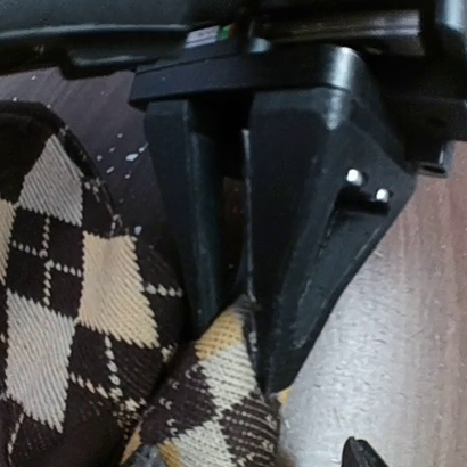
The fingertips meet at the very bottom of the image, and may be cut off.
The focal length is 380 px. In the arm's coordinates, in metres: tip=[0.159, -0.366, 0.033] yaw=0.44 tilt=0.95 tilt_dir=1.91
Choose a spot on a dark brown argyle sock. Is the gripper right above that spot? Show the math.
Dark brown argyle sock: at (72, 309)
Spot straight below the gripper: (254, 458)
Offset right in the image ≈ -0.058 m
Offset up in the image ≈ 0.043 m
Image right, in the arm's axes = (cos(yaw), sin(yaw)) = (cos(0.44), sin(0.44)) = (0.905, 0.426)
Image up, in the arm's axes = (-sin(yaw), cos(yaw)) = (-0.426, 0.905)
Move = offset right × image right + offset up × image up = -0.058 × (0.905, 0.426) + 0.043 × (-0.426, 0.905) = (-0.071, 0.014) m
New position = tip + move = (0.159, -0.366) + (-0.071, 0.014) = (0.088, -0.352) m
Distance to move = √((-0.071)² + 0.014²) = 0.072 m
Lined up (within 0.02 m)? 0.072 ≥ 0.02, so no
